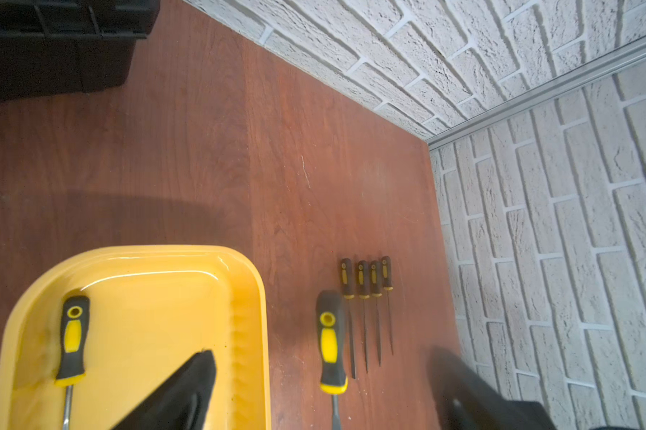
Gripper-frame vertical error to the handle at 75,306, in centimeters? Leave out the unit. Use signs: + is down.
5.7
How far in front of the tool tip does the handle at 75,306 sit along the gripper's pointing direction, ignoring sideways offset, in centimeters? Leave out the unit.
8.2
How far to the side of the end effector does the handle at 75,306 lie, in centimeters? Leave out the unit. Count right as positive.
-19.9
